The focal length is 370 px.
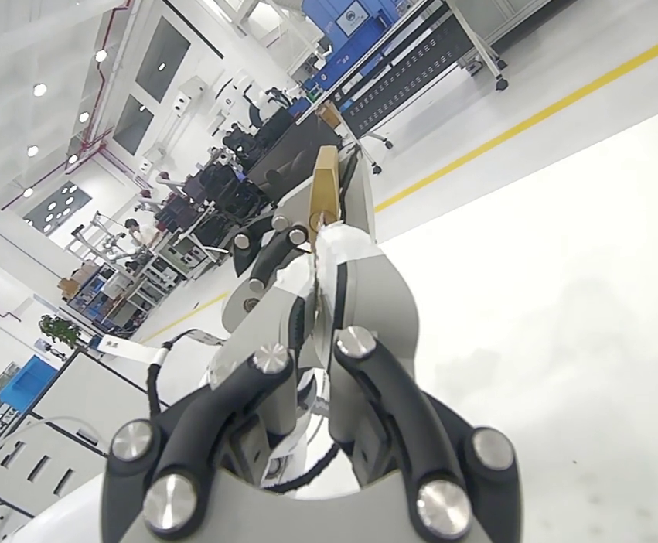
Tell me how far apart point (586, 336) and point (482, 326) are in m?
0.10

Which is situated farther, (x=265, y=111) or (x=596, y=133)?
(x=265, y=111)

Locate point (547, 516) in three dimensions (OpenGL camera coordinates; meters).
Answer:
(0.144, -0.159, -0.249)

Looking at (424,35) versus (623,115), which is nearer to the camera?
(623,115)

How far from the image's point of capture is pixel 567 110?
1651 mm

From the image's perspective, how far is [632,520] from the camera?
21.7 centimetres

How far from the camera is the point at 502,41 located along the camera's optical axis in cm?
271.8

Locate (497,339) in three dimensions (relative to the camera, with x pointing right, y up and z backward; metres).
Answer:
(0.161, -0.063, -0.364)

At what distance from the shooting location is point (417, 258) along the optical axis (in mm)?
550

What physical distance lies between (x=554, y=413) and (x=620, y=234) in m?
0.17

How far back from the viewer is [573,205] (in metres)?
0.40

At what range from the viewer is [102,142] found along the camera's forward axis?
5.97m

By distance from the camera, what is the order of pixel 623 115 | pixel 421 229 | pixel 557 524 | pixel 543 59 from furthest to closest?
pixel 543 59
pixel 623 115
pixel 421 229
pixel 557 524

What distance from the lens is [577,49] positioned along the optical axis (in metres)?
1.89

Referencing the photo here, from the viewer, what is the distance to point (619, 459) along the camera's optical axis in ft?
0.79

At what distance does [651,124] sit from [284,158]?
159.82 inches

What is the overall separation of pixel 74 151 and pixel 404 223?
6.12 m

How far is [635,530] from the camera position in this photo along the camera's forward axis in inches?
8.37

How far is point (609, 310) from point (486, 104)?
2376mm

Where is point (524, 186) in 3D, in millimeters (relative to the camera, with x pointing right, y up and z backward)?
(247, 108, -471)

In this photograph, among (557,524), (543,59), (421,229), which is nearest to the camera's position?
(557,524)

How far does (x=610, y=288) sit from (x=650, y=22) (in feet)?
6.84
